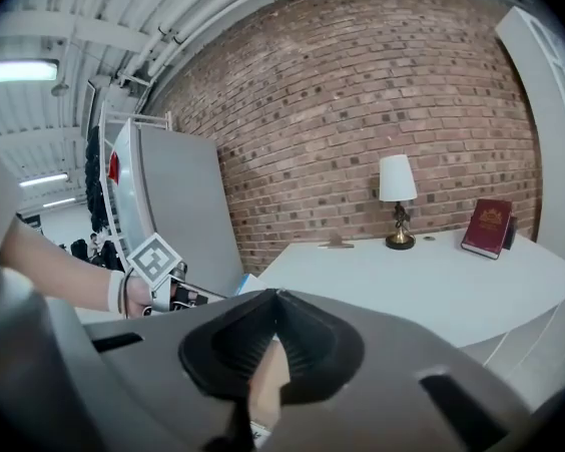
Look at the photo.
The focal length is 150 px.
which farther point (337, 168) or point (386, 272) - point (337, 168)
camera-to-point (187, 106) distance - 95 centimetres
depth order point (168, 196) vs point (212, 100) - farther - point (212, 100)
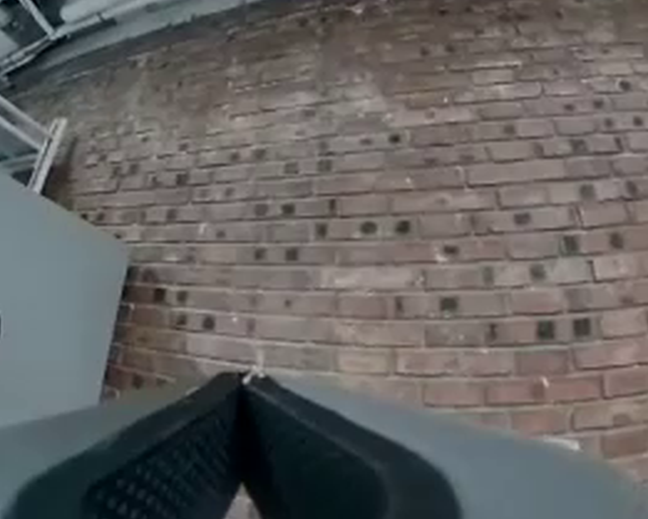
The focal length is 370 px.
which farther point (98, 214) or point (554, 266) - point (98, 214)
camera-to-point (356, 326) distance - 84 centimetres
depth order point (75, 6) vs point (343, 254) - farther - point (75, 6)
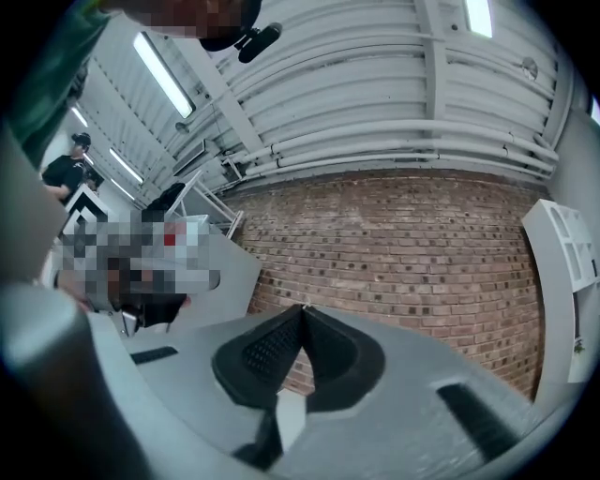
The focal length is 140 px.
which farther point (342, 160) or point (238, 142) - point (238, 142)
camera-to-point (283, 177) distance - 169 centimetres
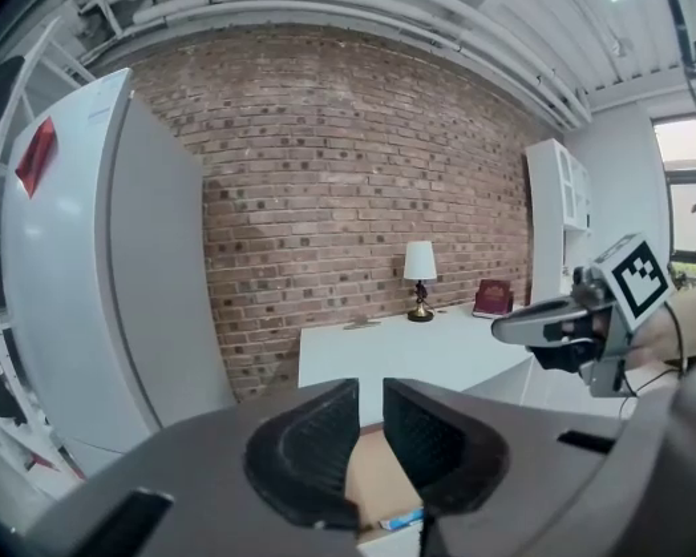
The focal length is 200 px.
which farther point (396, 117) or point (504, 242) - point (504, 242)
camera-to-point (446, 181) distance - 101 centimetres
